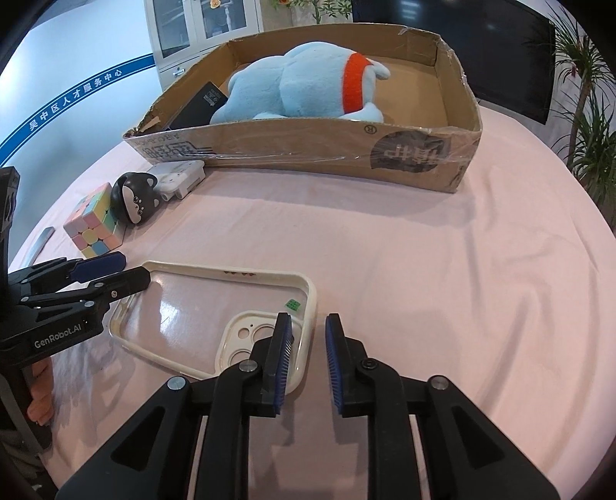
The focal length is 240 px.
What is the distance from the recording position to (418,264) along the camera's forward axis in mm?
152

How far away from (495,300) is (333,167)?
0.183m

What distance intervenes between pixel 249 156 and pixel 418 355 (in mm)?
235

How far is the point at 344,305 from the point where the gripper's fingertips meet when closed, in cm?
2.5

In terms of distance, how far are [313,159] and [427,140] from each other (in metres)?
0.107

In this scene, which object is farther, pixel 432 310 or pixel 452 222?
pixel 452 222

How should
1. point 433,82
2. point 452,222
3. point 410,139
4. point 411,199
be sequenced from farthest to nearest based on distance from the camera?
point 433,82
point 411,199
point 452,222
point 410,139

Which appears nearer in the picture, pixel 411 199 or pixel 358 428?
pixel 358 428

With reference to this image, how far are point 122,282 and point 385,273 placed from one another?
183 millimetres

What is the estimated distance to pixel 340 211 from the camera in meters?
0.194

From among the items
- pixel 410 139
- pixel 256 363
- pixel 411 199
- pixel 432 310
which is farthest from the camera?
pixel 411 199

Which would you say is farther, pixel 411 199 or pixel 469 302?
pixel 411 199

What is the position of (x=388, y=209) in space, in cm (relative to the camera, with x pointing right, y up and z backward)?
(7.0, 3.9, -19.1)

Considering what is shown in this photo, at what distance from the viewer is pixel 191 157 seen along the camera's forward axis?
25.3 cm

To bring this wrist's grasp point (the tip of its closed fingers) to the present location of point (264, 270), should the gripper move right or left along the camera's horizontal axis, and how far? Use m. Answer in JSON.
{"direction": "left", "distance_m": 0.028}

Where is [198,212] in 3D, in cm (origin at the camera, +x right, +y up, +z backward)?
(-10.6, 4.2, -21.4)

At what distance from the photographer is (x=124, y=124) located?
1.009 meters

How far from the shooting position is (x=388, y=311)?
0.133m

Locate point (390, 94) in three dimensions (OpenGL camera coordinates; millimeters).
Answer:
(124, 236, -272)

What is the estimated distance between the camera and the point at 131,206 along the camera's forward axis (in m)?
0.186

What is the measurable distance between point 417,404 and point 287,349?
56 mm

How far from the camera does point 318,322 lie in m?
0.133

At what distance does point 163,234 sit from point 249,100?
16.7cm

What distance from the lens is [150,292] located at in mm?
156

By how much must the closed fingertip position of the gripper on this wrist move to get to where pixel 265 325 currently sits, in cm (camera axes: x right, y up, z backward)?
(-2.5, -0.5, -0.4)

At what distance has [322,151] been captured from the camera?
199 mm

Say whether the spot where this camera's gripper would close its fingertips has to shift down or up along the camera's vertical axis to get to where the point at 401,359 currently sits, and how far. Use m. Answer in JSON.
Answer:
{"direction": "down", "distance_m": 0.020}
